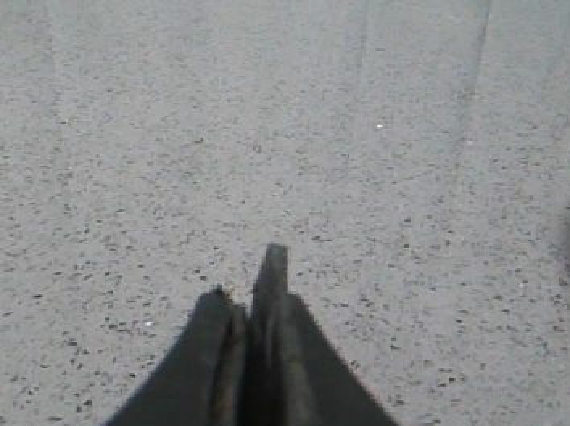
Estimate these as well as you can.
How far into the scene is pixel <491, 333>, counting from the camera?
24.9 centimetres
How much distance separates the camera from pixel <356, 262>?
28.1 centimetres
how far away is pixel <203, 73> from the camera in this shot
45.5 centimetres
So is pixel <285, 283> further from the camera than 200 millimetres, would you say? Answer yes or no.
no
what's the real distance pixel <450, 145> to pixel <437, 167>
2.8 centimetres
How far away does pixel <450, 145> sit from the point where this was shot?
37.9 centimetres
